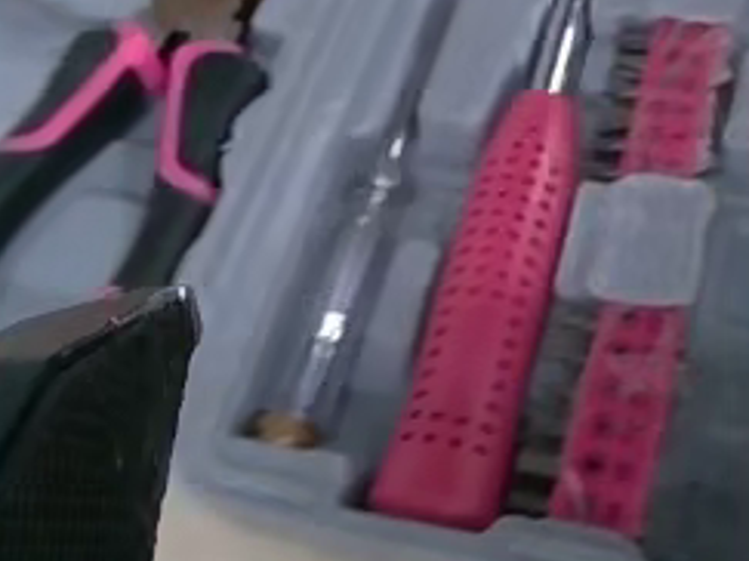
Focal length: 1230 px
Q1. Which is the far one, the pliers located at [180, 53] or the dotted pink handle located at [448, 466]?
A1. the pliers

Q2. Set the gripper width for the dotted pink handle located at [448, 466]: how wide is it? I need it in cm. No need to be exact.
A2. ~2 centimetres

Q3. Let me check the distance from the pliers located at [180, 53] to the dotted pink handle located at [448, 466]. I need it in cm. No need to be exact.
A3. ~12 centimetres

